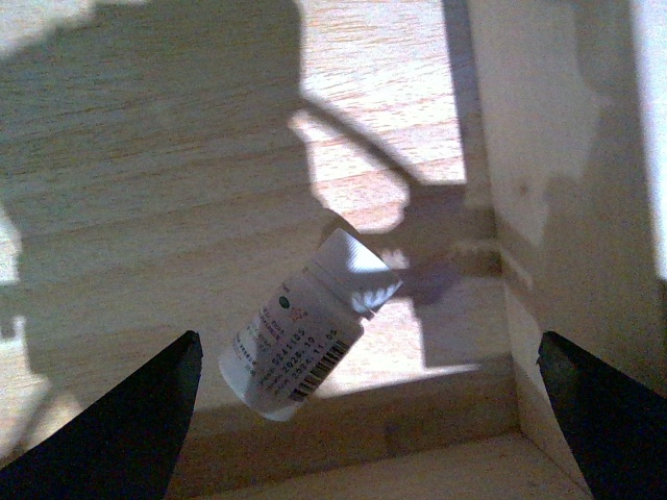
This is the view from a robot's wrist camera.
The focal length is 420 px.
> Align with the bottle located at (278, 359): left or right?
Left
